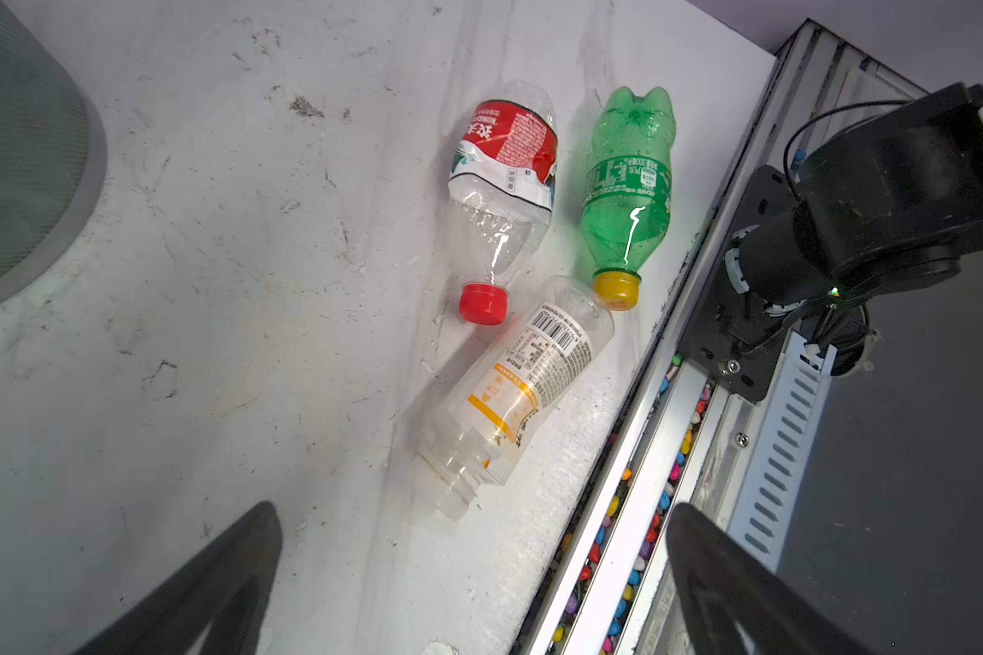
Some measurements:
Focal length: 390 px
The true width of the green bottle is 2.2 in.
The estimate for the length of the green bottle is 6.0 in.
